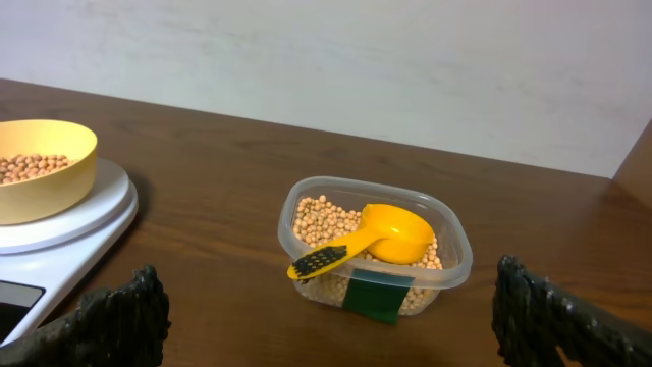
Query: Tell me which way, left or right, the TCP should go for the yellow bowl at <35, 198>.
Result: left
Query: From where this photo was taken, how far away is the yellow bowl at <35, 198>? Round it.
Result: 25 cm
Query: What's the sideways correction so the jaws line up with the yellow scoop at <397, 232>? Round it.
Result: right: 6 cm
